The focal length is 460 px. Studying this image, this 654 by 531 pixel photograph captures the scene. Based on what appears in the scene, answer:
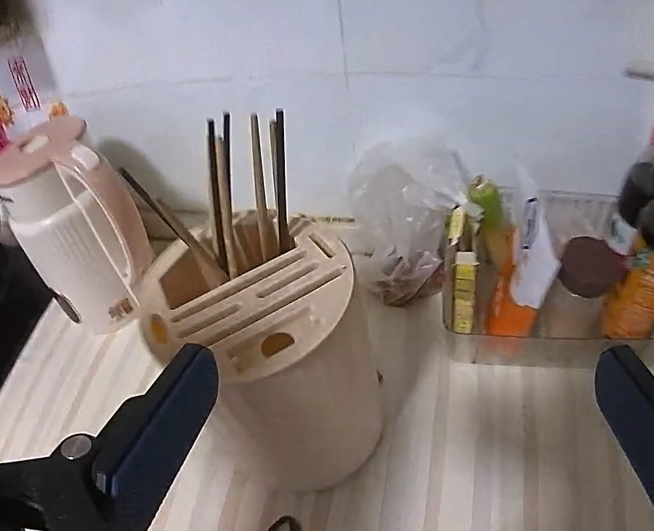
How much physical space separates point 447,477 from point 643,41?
0.448 meters

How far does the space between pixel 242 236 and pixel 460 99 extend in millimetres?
252

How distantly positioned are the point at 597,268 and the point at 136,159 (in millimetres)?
578

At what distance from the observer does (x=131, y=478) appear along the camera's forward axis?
0.081 meters

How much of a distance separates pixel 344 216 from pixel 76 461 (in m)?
0.510

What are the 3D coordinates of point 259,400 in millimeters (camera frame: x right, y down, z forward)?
(-42, 80, 264)

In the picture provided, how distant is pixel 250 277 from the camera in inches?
11.90

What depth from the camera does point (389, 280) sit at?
522 millimetres

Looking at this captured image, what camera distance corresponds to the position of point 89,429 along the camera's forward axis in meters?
0.463

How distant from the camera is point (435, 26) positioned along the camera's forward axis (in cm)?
37.1

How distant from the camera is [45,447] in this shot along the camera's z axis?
449 millimetres

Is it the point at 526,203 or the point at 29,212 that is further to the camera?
the point at 29,212

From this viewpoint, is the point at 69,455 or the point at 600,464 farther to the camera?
the point at 600,464

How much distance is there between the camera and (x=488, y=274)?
412 mm

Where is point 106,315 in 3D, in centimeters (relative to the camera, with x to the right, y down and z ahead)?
(-28.6, 7.0, 54.5)

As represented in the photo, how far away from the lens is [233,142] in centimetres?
53.1

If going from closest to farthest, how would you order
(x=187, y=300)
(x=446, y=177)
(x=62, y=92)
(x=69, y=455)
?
1. (x=69, y=455)
2. (x=187, y=300)
3. (x=446, y=177)
4. (x=62, y=92)

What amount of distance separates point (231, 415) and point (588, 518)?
1.045 feet

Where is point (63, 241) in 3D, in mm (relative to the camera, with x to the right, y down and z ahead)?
(-303, -19, 462)

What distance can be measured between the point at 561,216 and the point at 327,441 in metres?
0.338

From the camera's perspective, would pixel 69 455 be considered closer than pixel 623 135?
Yes

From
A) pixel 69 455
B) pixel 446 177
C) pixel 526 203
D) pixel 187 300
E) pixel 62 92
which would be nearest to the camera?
pixel 69 455

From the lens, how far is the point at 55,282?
50.0 cm
